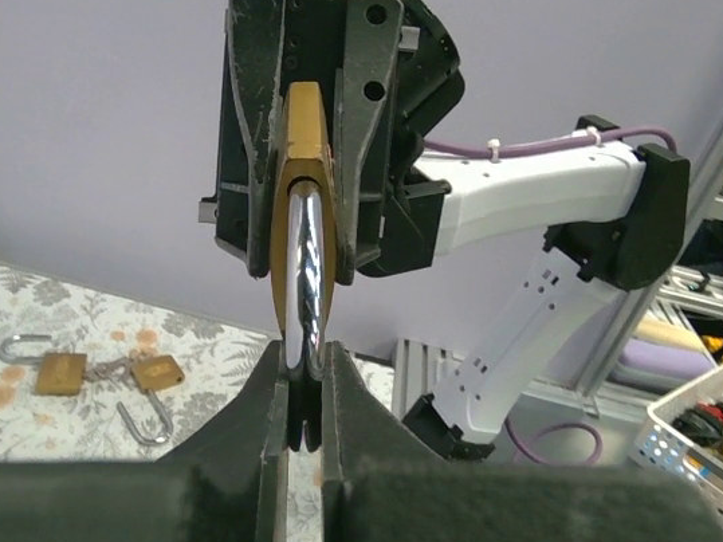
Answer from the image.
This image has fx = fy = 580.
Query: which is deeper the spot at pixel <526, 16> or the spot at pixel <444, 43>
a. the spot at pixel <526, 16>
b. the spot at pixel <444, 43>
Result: a. the spot at pixel <526, 16>
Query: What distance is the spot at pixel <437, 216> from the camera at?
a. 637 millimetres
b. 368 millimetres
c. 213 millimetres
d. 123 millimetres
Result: b. 368 millimetres
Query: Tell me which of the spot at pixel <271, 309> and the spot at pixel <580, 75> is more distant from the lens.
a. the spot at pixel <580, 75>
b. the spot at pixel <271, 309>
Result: b. the spot at pixel <271, 309>
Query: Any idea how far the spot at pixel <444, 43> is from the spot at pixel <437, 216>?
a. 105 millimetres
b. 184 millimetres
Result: a. 105 millimetres
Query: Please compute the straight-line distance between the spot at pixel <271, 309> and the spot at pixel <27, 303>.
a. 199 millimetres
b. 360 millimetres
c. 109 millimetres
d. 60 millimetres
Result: b. 360 millimetres
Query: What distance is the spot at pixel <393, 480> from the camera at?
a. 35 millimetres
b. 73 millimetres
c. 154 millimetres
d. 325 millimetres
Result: a. 35 millimetres
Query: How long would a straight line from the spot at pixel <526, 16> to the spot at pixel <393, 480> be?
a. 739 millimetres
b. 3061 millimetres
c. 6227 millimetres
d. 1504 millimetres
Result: a. 739 millimetres
